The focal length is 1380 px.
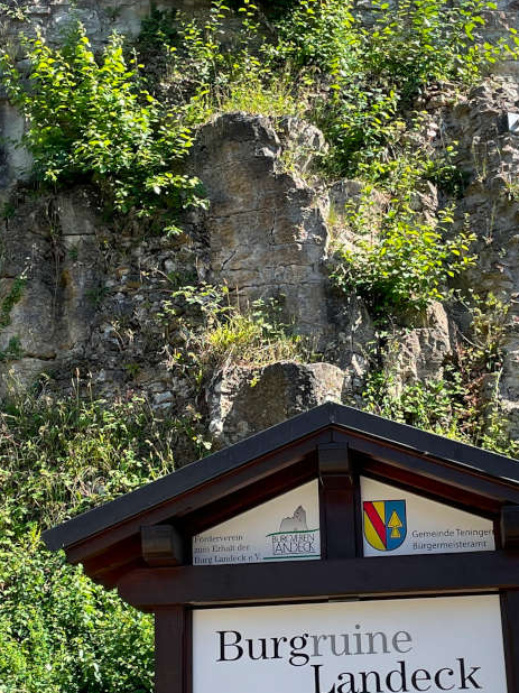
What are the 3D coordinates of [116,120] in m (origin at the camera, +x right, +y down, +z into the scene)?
(-1.06, -1.68, 10.34)

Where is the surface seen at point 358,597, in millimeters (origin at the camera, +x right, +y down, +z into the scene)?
(365, 927, 5100)

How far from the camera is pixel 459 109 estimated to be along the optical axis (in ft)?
37.0

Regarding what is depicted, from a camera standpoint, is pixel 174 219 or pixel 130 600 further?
pixel 174 219

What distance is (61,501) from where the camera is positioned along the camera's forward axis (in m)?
9.00

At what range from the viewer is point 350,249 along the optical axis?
9.79m

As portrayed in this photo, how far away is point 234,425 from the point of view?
8.98 m

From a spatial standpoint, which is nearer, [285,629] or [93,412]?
[285,629]

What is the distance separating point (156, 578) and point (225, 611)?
291mm

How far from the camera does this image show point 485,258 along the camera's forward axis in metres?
10.5

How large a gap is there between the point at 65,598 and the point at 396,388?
2.76 metres

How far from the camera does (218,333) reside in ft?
31.3

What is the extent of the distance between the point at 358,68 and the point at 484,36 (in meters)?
1.42

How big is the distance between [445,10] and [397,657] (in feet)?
26.5

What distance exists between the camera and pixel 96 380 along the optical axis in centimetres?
969

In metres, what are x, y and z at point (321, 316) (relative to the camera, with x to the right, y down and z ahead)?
(0.43, -0.20, 9.52)

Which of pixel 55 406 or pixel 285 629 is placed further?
pixel 55 406

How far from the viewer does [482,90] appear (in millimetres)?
11426

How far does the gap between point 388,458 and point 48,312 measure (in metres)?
5.25

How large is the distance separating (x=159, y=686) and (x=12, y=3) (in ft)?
25.3

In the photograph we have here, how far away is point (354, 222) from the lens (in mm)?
10078
